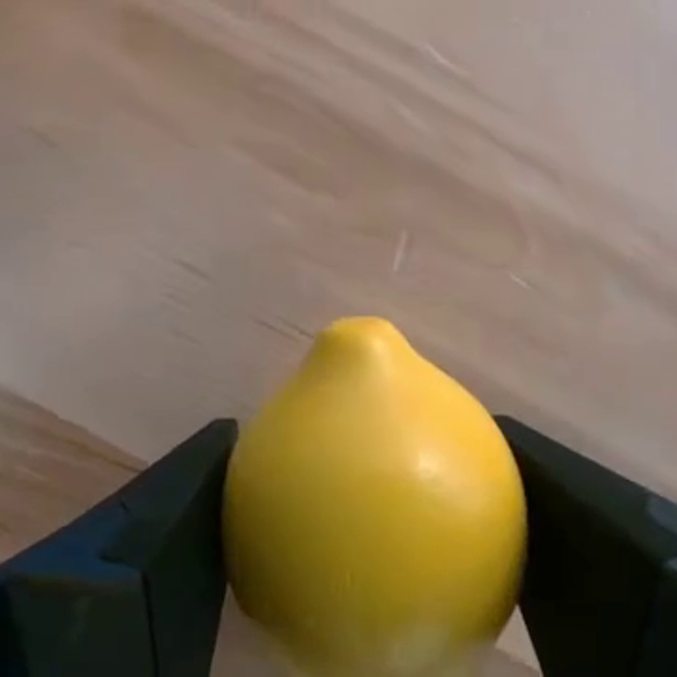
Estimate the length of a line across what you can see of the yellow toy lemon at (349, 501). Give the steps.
Real span ≈ 4.1 cm
Opposite edges: (257, 420), (497, 631)
Apparent span = √((497 - 257)² + (631 - 420)²) = 320 px
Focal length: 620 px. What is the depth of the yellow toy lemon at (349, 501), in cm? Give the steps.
Depth = focal length · real span / apparent span = 620 · 4.1 / 320 = 7.9 cm
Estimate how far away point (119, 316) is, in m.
0.110
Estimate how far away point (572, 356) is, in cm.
11.3
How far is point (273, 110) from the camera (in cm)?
10.9
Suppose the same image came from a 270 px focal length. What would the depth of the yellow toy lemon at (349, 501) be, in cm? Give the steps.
Depth = focal length · real span / apparent span = 270 · 4.1 / 320 = 3.5 cm
